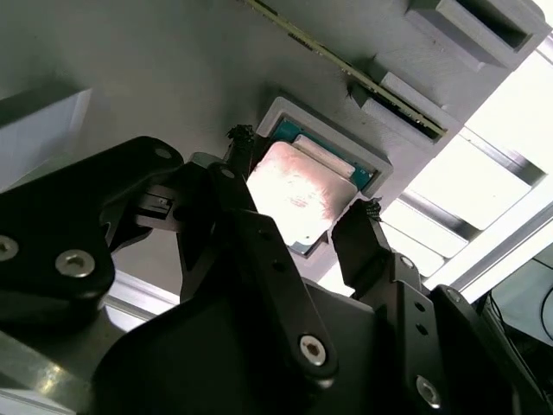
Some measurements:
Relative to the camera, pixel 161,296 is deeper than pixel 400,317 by 13.3 centimetres.
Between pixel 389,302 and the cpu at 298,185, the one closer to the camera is pixel 389,302.
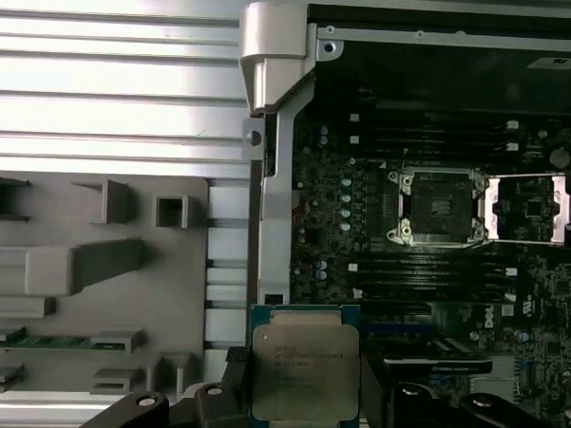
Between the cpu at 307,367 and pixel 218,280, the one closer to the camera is the cpu at 307,367.
